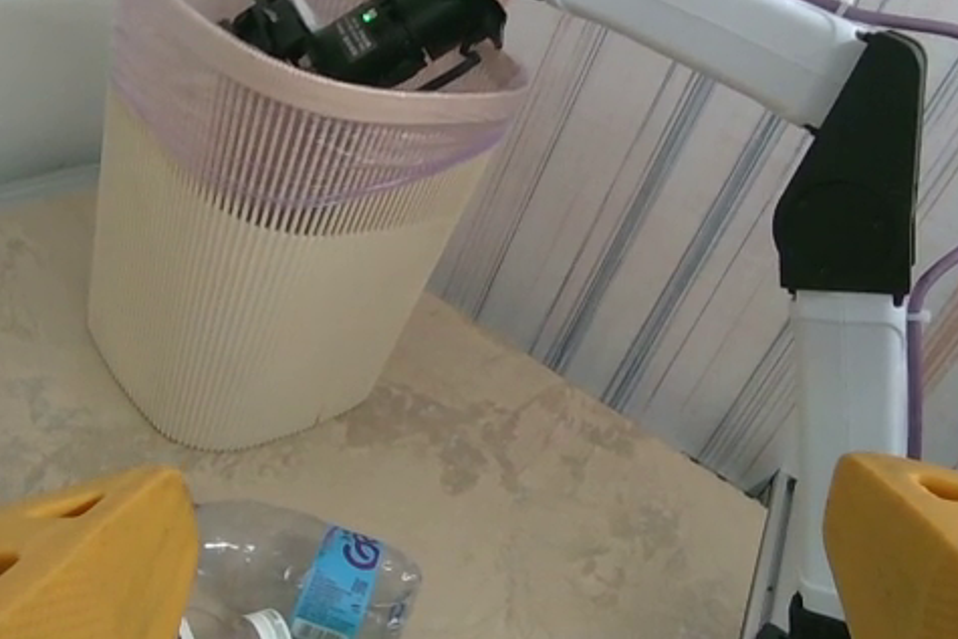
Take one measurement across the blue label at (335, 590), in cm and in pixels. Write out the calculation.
Real size: about 3.7 cm
Edges: (307, 579), (367, 603)
Size in the image = sqrt((367 - 307)^2 + (603 - 579)^2) = 65 px
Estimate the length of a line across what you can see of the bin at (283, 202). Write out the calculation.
Real size: about 24.1 cm
Edges: (104, 134), (423, 286)
Size in the image = sqrt((423 - 104)^2 + (286 - 134)^2) = 353 px
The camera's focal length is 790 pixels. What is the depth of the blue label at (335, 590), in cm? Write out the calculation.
Distance from the camera = focal length * real size / size in the image = 790 * 3.7 / 65 = 45.0 cm
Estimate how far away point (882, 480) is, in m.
0.081
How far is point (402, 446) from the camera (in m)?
0.629
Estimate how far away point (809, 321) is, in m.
0.413
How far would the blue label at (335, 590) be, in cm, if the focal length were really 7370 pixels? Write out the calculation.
Distance from the camera = focal length * real size / size in the image = 7370 * 3.7 / 65 = 419.5 cm
